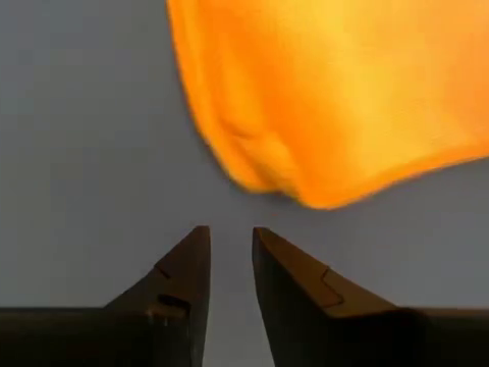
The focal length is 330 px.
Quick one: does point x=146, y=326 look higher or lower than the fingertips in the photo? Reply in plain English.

Point x=146, y=326 is lower in the photo.

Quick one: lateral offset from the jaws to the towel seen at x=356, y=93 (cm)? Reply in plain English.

Looks like 5.4 cm to the right.

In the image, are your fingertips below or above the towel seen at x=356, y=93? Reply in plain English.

The fingertips appear below the towel seen at x=356, y=93 in the image.

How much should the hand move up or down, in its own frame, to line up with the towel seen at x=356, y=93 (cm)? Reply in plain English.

The towel seen at x=356, y=93 is 4.3 cm up.

